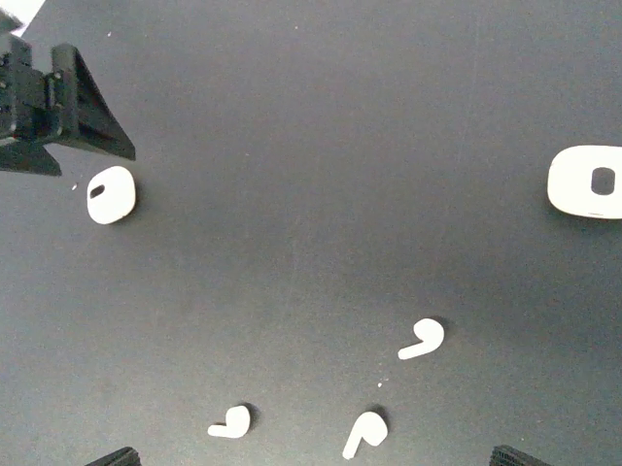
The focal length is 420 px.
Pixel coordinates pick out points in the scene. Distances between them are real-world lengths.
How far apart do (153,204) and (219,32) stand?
210 millimetres

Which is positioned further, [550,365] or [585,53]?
[585,53]

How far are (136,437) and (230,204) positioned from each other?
7.51 inches

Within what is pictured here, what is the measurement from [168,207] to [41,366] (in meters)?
0.174

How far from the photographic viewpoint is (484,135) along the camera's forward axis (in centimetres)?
30.7

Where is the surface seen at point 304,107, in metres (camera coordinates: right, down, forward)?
(-0.006, -0.111, 0.373)

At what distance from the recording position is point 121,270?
367mm

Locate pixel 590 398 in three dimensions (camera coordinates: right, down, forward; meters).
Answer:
(0.150, 0.089, 0.227)

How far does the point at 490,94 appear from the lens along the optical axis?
0.319 meters

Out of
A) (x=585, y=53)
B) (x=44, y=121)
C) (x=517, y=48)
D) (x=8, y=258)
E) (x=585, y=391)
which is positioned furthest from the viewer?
(x=8, y=258)

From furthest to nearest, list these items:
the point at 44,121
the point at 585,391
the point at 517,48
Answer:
1. the point at 517,48
2. the point at 44,121
3. the point at 585,391

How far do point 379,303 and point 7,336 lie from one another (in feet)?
1.128

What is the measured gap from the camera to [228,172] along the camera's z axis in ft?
1.217

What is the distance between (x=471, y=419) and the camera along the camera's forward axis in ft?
0.788

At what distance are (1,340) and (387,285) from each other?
0.356m

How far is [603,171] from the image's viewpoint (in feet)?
0.829

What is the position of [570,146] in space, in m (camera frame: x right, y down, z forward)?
(0.175, -0.059, 0.284)

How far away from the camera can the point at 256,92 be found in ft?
1.310

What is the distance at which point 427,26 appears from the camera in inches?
14.38

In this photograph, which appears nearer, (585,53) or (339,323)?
(339,323)

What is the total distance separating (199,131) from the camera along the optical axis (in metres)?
0.403

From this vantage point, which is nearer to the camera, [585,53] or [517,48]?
[585,53]

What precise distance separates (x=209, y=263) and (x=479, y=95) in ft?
0.813
